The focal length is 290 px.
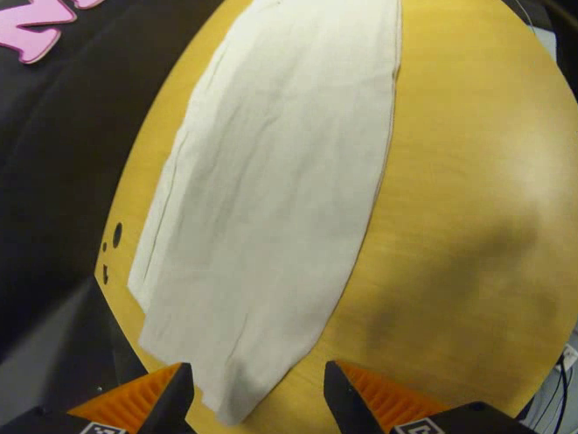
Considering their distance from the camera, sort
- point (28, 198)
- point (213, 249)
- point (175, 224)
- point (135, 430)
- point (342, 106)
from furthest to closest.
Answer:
point (28, 198)
point (175, 224)
point (213, 249)
point (342, 106)
point (135, 430)

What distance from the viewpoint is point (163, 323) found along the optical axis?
0.870ft

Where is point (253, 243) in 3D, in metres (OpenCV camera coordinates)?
(-0.028, 0.024, 0.221)

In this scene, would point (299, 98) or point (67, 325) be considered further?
point (67, 325)

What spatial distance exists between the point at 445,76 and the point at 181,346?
353mm

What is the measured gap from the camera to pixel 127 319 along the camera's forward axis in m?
0.35

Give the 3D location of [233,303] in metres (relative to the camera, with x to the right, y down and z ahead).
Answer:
(-0.045, 0.080, 0.215)

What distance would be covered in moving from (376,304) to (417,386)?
0.06m

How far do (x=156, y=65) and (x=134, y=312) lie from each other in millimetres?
665

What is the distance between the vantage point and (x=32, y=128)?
354mm

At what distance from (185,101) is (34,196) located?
1.264 ft

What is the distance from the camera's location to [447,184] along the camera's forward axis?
141 mm

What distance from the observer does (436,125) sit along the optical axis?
0.498 ft

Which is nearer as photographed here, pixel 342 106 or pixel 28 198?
pixel 342 106

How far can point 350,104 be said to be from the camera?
7.81 inches

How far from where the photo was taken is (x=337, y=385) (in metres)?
0.12

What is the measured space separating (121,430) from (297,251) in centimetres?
16.0

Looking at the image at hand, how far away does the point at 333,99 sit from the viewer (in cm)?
21.0

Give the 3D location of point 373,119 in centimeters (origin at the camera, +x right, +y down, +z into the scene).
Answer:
(6.1, -7.9, 18.2)

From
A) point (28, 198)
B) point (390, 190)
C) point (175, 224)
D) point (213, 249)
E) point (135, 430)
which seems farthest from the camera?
point (28, 198)

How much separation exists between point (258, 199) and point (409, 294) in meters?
0.14

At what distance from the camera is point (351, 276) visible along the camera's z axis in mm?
163

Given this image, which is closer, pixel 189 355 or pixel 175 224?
pixel 189 355
